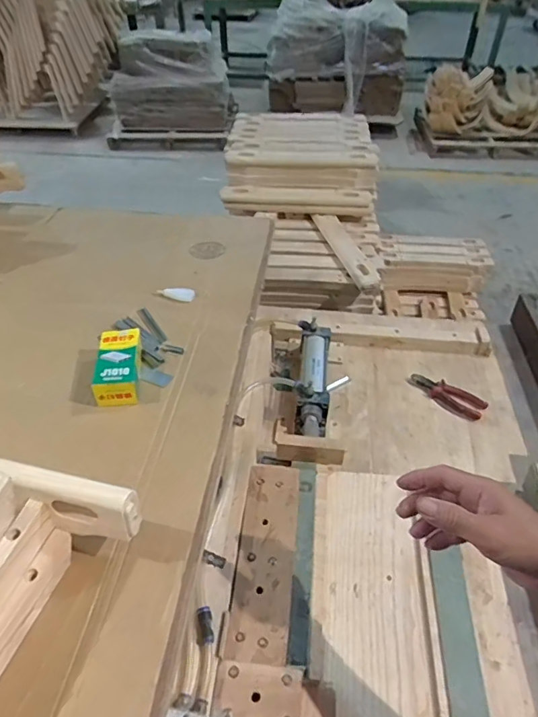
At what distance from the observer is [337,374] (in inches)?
42.16

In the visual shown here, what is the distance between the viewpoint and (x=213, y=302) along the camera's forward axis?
0.957 metres

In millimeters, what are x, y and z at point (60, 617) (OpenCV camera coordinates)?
(-234, 291, 551)

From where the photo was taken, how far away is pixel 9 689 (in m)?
0.505

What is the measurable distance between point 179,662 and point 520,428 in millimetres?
718

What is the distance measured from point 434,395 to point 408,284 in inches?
45.34

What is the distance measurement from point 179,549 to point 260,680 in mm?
174

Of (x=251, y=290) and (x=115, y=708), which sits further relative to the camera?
(x=251, y=290)

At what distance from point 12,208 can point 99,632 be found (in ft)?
3.606

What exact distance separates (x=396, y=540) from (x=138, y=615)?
1.337 feet

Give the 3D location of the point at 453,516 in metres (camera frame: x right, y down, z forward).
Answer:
(0.173, 0.148, 0.459)

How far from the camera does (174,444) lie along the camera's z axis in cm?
72.7

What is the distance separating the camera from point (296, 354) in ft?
3.549

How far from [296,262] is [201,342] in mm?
641

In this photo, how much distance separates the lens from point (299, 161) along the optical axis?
63.00 inches

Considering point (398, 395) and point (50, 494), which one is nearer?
point (50, 494)

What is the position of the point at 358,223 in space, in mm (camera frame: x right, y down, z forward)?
(294, -441, 1605)

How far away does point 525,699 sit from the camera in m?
0.620

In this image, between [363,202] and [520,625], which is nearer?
[520,625]

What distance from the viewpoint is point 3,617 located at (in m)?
0.497

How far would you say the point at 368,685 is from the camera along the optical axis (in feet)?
2.049

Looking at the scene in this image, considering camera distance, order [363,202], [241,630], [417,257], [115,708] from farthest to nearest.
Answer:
[417,257]
[363,202]
[241,630]
[115,708]

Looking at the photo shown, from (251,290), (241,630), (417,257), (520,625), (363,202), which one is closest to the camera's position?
(241,630)
